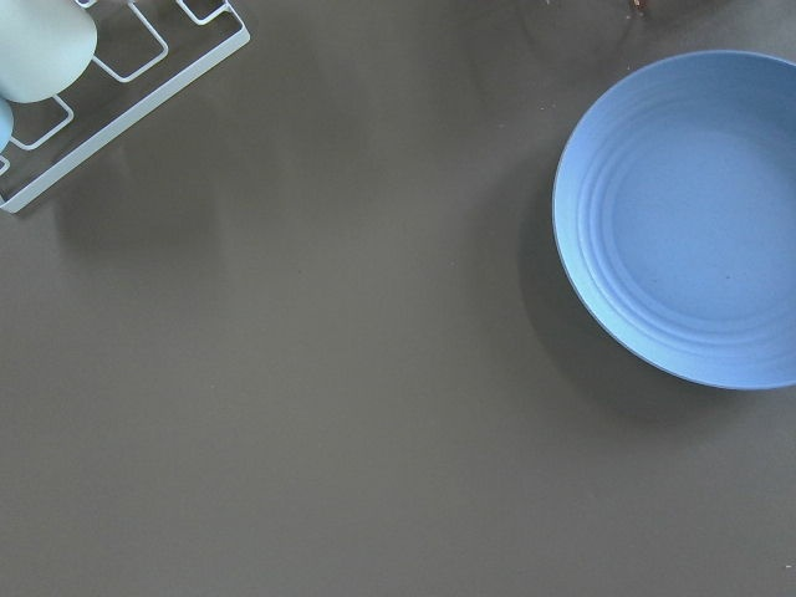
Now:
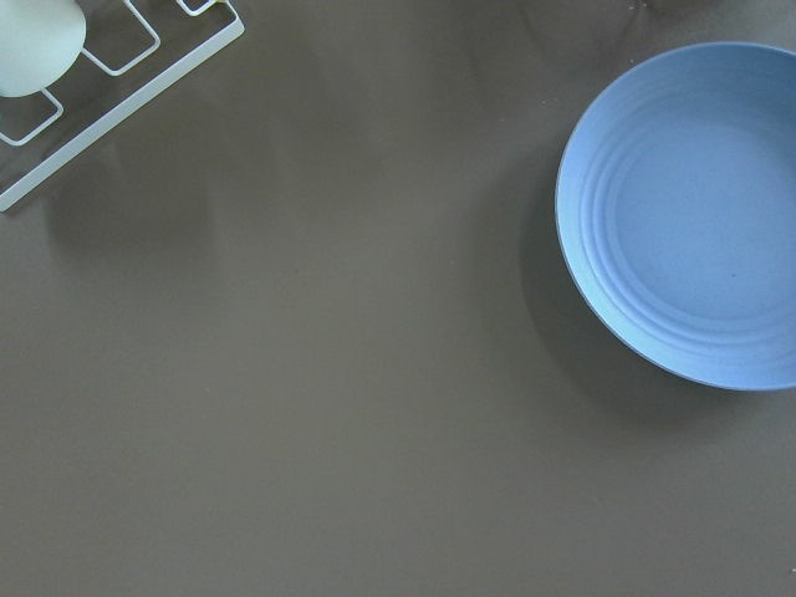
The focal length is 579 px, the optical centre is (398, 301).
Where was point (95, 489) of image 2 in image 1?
[101, 485]
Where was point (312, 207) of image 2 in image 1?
[315, 209]
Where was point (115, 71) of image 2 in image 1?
[124, 78]
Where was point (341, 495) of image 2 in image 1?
[342, 492]
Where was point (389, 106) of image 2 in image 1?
[391, 112]
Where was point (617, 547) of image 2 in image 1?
[614, 545]
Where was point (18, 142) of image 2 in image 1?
[29, 146]
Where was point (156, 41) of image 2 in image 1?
[164, 49]
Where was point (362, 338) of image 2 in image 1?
[363, 338]
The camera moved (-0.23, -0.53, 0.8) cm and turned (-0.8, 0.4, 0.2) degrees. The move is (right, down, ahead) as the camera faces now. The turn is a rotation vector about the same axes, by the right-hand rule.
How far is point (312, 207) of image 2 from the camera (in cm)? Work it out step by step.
Match in image 1: (315, 209)
Lens distortion: small
Corrected for the turn = (315, 209) rotated by (0.8, -0.4, -0.2) degrees = (310, 201)
Disparity in y = 201 - 207 = -6 px, too small to triangulate
Depth ~ 40.9 cm
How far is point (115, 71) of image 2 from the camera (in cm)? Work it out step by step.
Match in image 1: (124, 78)
Lens distortion: small
Corrected for the turn = (124, 78) rotated by (0.8, -0.4, -0.2) degrees = (117, 69)
Disparity in x = 117 - 115 = 2 px, too small to triangulate
Depth ~ 43.2 cm
